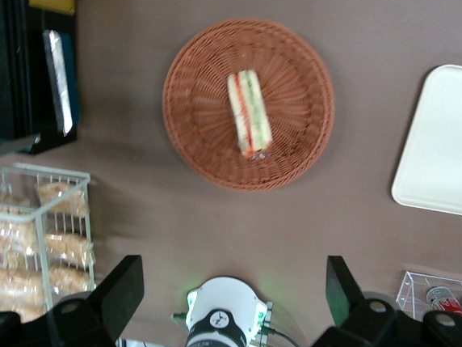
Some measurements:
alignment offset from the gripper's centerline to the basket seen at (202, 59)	left: 8.6 cm; up: 16.1 cm
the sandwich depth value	49.7 cm
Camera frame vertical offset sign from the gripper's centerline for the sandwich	up
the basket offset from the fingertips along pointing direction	41.1 cm
